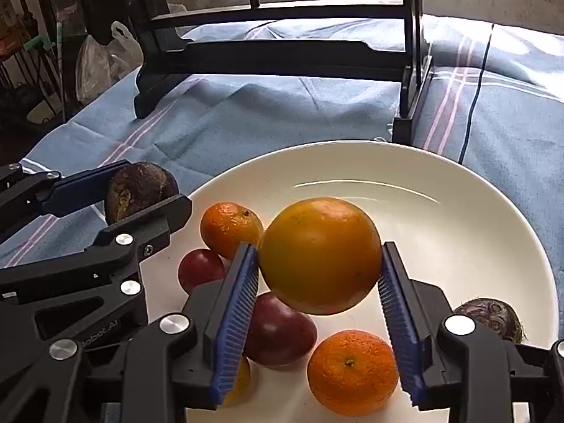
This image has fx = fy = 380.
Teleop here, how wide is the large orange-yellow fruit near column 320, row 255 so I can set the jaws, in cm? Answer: About 3.8 cm.
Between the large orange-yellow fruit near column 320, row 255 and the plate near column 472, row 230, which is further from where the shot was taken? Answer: The plate.
